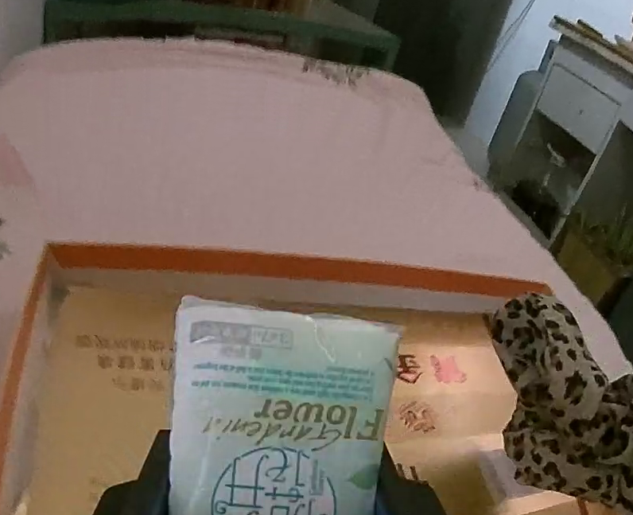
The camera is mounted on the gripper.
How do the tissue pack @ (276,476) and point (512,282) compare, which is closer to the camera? Looking at the tissue pack @ (276,476) and point (512,282), the camera sits closer to the tissue pack @ (276,476).
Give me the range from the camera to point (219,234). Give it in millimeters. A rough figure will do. The distance from the camera to point (219,234) is 303 millimetres.
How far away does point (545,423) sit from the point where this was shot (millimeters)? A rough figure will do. In this image, the depth of point (545,423) is roughly 157 millimetres.
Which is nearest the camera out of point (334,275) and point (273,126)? Comparing point (334,275) and point (273,126), the smaller distance from the camera belongs to point (334,275).
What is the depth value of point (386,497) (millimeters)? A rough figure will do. Looking through the camera, point (386,497) is about 87 millimetres away.
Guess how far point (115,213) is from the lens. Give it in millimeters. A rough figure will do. In this image, the depth of point (115,213) is roughly 293 millimetres.
